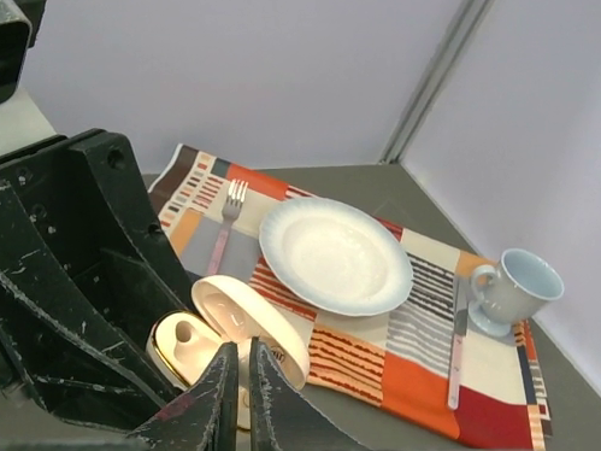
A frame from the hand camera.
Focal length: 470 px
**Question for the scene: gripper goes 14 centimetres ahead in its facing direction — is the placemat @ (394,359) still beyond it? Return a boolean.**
true

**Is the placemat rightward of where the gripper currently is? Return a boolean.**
true

